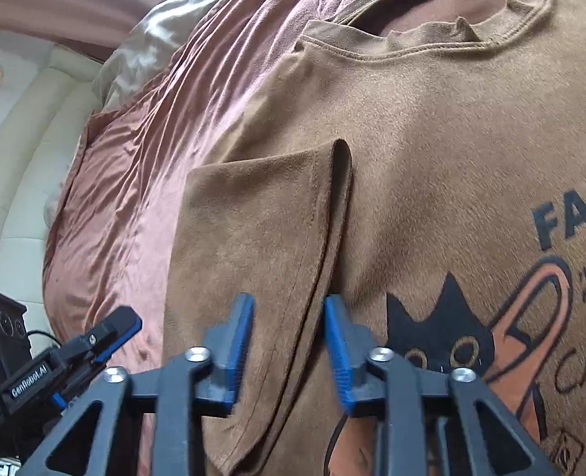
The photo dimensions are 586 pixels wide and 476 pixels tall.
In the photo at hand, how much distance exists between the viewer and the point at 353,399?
6.3cm

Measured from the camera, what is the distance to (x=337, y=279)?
10.9 centimetres

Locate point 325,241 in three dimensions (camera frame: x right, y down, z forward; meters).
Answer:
(0.012, 0.001, 0.110)

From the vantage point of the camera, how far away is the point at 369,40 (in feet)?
0.380

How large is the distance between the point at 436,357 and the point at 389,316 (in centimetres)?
2.3

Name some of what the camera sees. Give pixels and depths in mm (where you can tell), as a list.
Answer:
- cream padded headboard [3,173]
- T-shirt [451,149]: 86 mm

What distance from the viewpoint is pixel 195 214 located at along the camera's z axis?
0.163 m

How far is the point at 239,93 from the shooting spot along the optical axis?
0.214 meters

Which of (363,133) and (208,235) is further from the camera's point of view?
(208,235)

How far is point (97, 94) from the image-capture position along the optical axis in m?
0.754

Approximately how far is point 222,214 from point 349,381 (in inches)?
4.39

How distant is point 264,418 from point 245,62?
0.254 m

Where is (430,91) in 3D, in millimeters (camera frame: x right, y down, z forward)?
(53, -56, 92)

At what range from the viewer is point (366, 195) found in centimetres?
10.6

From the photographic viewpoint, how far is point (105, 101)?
2.339 ft

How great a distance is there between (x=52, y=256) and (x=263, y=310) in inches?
27.13

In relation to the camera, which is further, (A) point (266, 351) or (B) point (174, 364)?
(A) point (266, 351)

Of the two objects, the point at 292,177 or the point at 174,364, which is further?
the point at 292,177
